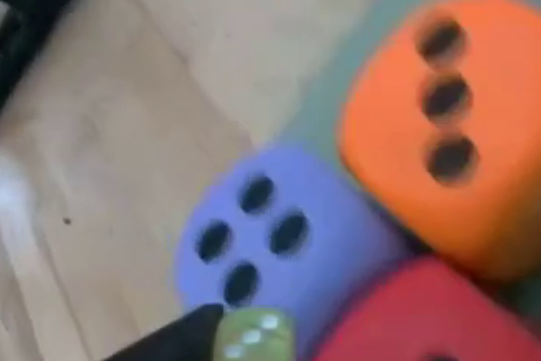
Which way should the orange die at (488, 118) slide to get closer to the centre of the photo, left or right?
left

With one ping from a sonar on the camera, would it pick up the echo off the orange die at (488, 118) before the one off the tiny yellow-green die at (253, 333)?
no

To get rid of the orange die at (488, 118) with a single half-width crop, which side should I cut away, left or right?
right

